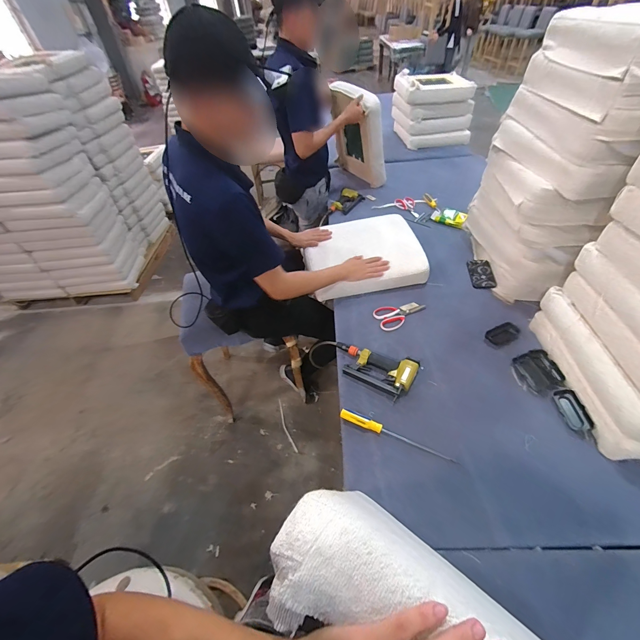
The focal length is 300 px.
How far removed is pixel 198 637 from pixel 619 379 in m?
0.937

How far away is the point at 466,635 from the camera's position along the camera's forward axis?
0.238 metres

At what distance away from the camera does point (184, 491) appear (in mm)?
1573

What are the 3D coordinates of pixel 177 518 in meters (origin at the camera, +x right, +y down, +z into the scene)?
(-0.714, 0.994, 1.498)

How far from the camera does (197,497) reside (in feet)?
5.090

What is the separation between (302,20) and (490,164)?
1021 mm

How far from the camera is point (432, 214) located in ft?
5.149

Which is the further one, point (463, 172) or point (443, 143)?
point (443, 143)

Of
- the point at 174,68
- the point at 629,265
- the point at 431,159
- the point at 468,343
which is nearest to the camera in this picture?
the point at 174,68

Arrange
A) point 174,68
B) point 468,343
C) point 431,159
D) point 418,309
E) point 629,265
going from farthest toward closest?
point 431,159 > point 418,309 > point 468,343 > point 629,265 > point 174,68

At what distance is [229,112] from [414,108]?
1.938m

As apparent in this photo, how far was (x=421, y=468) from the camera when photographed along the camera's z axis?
2.455ft

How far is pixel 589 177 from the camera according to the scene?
2.535 ft

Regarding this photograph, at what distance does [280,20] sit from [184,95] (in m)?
1.080

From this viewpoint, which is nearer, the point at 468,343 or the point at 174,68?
the point at 174,68

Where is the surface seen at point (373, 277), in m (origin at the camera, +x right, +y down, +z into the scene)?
(0.206, -0.164, 1.156)

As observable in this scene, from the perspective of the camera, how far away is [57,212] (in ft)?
6.904

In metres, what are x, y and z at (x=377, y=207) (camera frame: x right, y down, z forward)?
(0.326, -0.637, 1.686)

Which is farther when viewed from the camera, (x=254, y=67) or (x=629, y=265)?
(x=254, y=67)

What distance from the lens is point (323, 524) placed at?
0.963ft

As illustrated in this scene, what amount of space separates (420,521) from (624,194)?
88.5 centimetres

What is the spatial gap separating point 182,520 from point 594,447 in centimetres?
169.0

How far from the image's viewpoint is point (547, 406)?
0.807 metres
